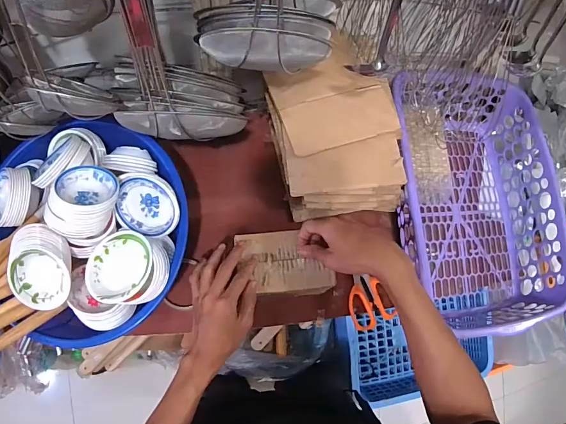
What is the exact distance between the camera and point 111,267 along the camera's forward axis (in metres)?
0.463

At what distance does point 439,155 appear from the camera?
2.102ft

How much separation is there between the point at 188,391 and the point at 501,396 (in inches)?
60.36

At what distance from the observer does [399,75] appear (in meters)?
0.614

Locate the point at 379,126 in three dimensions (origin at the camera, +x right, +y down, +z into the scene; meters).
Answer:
(0.136, -0.118, 0.535)

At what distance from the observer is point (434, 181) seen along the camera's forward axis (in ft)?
2.085

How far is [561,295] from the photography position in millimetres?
557

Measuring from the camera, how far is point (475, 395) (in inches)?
14.79

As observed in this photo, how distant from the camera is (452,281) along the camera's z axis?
2.196 ft

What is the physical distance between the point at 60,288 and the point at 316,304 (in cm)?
38.9

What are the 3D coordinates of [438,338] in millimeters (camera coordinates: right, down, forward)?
(178, 145, 409)

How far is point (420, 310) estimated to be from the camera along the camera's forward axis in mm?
422

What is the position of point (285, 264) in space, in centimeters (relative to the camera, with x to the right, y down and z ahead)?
(0.4, 7.1, 53.6)

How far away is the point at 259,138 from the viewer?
71.0 centimetres
